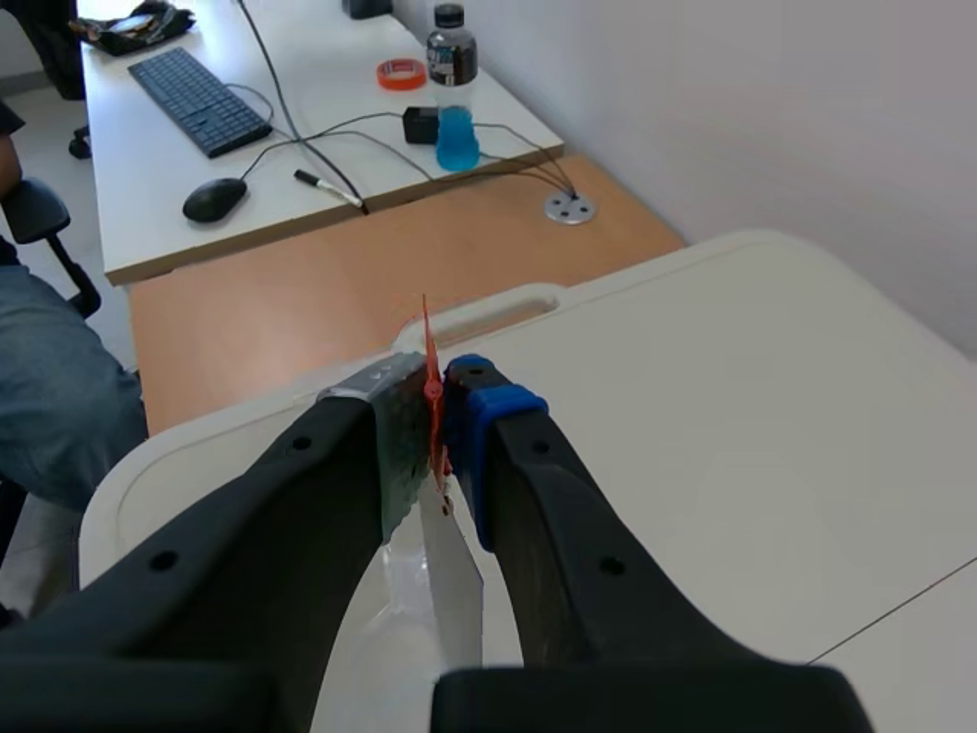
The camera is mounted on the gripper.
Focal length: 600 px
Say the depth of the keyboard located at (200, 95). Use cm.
106.8 centimeters
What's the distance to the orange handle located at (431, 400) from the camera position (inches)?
4.9 inches
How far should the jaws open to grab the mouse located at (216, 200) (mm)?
55 millimeters
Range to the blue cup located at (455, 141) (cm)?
91.9 centimeters
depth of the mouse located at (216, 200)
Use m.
0.849 meters
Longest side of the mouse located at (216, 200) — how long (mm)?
90 millimeters
